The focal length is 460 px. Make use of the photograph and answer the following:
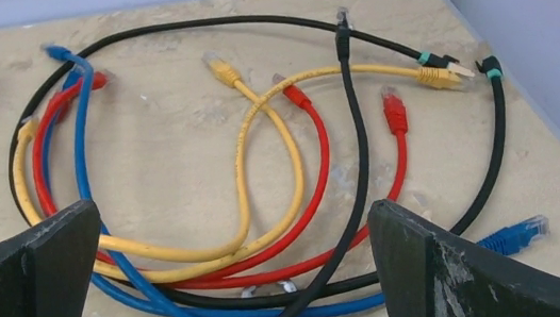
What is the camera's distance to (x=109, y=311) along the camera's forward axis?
25.1cm

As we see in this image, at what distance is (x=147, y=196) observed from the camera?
11.97 inches

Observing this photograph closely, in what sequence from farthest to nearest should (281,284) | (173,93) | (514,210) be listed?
1. (173,93)
2. (514,210)
3. (281,284)

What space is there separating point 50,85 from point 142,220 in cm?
17.2

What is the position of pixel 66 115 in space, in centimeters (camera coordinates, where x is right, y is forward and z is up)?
(-17.2, 35.8, 3.5)

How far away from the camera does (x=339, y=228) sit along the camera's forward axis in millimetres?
287

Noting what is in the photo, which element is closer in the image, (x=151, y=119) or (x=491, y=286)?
(x=491, y=286)

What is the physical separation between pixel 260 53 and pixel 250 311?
0.797 ft

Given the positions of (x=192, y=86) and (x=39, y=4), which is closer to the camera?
(x=192, y=86)

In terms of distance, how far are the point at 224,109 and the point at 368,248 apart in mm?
156

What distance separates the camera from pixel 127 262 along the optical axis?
8.88 inches

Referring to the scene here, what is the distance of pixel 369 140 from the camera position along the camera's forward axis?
13.16 inches

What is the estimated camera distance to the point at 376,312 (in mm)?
251

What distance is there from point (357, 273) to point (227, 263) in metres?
0.076

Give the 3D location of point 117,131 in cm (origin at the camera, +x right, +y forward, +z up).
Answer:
(-12.5, 34.5, 2.1)

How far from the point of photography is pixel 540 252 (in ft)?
0.903

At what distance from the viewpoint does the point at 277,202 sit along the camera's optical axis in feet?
0.983
